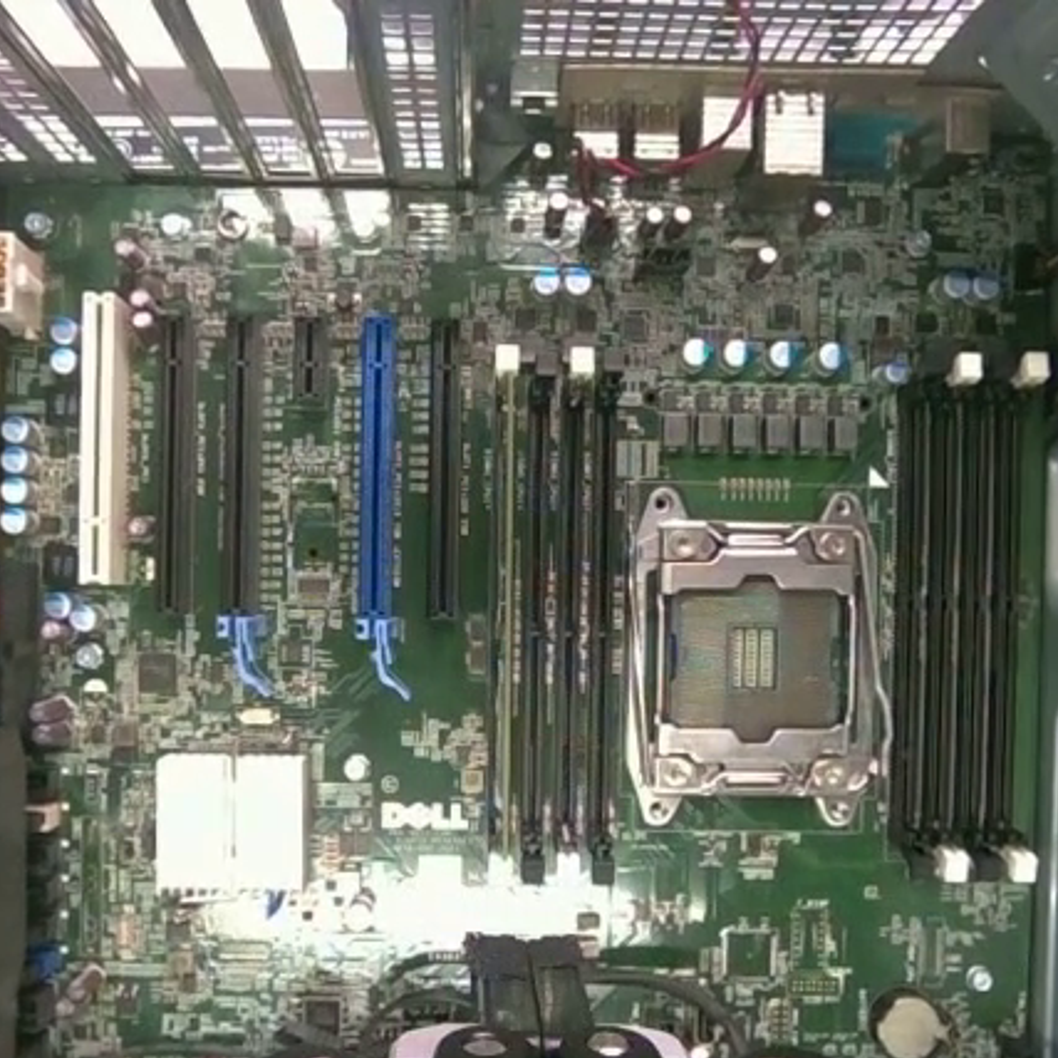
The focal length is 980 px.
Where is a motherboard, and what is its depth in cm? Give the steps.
Position in the image: (499, 546)
Endpoints: (47, 600), (1038, 616)
Size in pixels = √((1038 - 47)² + (616 - 600)²) = 991 px
Real size ≈ 30.5 cm
Distance = focal length · real size / size in pixels = 980 · 30.5 / 991 = 30.2 cm
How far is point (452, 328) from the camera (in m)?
0.294
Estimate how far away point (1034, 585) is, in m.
0.302
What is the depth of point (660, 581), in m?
0.296
